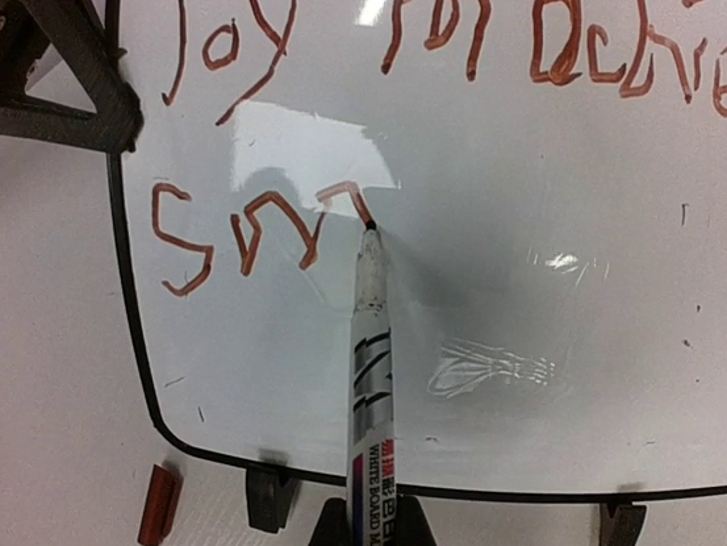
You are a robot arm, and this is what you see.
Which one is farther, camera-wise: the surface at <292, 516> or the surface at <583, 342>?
the surface at <292, 516>
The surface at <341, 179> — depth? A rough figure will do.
approximately 133 mm
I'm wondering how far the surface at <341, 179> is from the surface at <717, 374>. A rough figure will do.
approximately 157 mm
